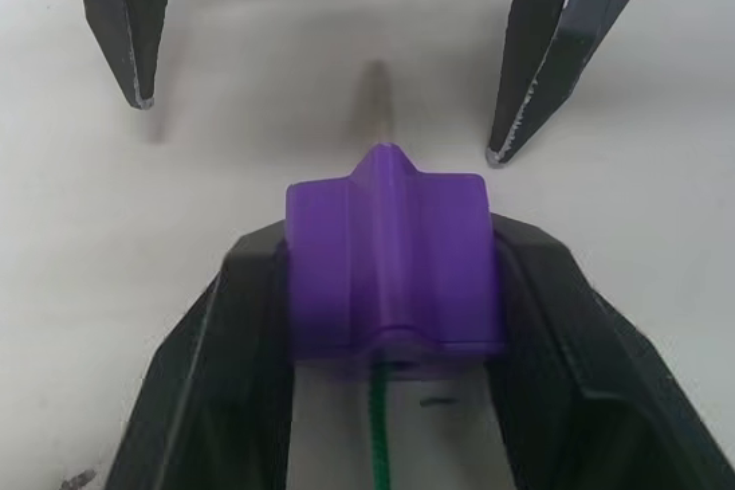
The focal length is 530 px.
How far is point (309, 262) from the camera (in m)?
0.08
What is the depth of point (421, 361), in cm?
7.6
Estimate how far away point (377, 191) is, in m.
0.08
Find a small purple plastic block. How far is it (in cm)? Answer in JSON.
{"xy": [393, 262], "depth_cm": 7.0}
